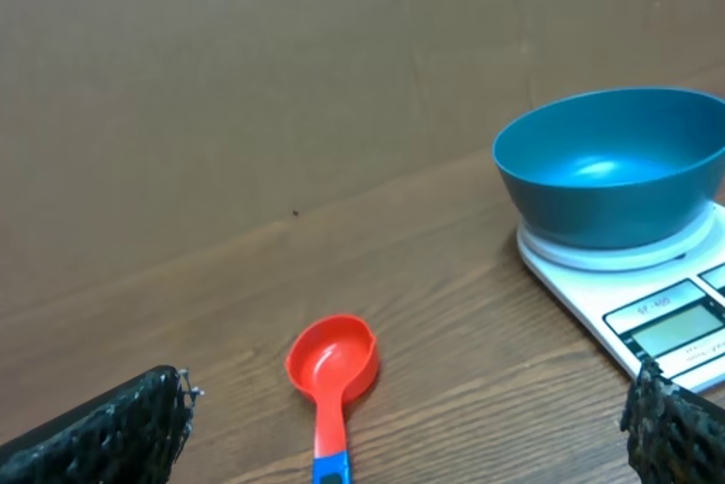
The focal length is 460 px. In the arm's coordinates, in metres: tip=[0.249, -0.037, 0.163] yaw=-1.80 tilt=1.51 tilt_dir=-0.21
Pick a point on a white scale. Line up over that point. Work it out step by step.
White scale: at (724, 295)
Where the gripper would land: below the picture
Error right in the picture ≈ 0.165 m
Error up in the picture ≈ 0.164 m
Picture right, in the arm's axes = (cos(yaw), sin(yaw)) = (cos(-1.80), sin(-1.80)) = (-0.227, -0.974)
Picture up, in the arm's axes = (-sin(yaw), cos(yaw)) = (0.974, -0.227)
Move = error right × picture right + error up × picture up = 0.165 × (-0.227, -0.974) + 0.164 × (0.974, -0.227) = (0.122, -0.198) m
Goal = tip + move = (0.249, -0.037) + (0.122, -0.198) = (0.371, -0.235) m
Length of the move = √(0.122² + (-0.198)²) = 0.233 m
Lined up already (within 0.02 m)? 0.233 ≥ 0.02, so no
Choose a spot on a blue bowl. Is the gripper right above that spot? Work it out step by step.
Blue bowl: at (619, 163)
Where the gripper would land: below the picture
Error right in the picture ≈ 0.158 m
Error up in the picture ≈ 0.316 m
Picture right, in the arm's axes = (cos(yaw), sin(yaw)) = (cos(-1.80), sin(-1.80)) = (-0.227, -0.974)
Picture up, in the arm's axes = (-sin(yaw), cos(yaw)) = (0.974, -0.227)
Move = error right × picture right + error up × picture up = 0.158 × (-0.227, -0.974) + 0.316 × (0.974, -0.227) = (0.272, -0.226) m
Goal = tip + move = (0.249, -0.037) + (0.272, -0.226) = (0.521, -0.263) m
Length of the move = √(0.272² + (-0.226)²) = 0.354 m
Lined up (within 0.02 m)? 0.354 ≥ 0.02, so no
